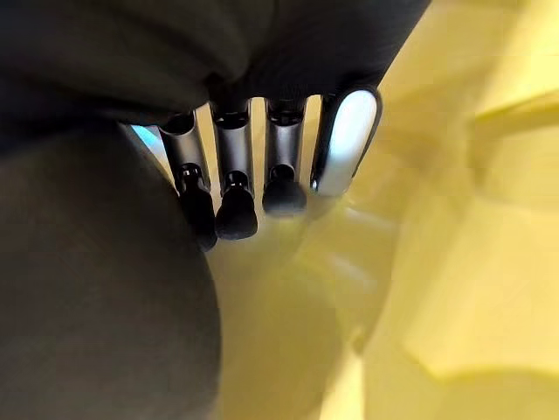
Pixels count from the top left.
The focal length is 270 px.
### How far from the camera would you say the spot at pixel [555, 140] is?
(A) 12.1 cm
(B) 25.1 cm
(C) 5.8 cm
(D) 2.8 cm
(A) 12.1 cm

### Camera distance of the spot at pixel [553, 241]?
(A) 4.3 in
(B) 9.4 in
(A) 4.3 in

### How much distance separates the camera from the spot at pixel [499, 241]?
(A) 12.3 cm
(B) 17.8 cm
(A) 12.3 cm

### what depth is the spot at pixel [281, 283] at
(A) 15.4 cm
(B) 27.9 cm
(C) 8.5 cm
(A) 15.4 cm

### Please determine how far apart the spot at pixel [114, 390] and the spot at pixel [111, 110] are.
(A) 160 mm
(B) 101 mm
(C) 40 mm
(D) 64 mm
(D) 64 mm

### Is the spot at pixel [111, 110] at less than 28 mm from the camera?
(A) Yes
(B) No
(B) No

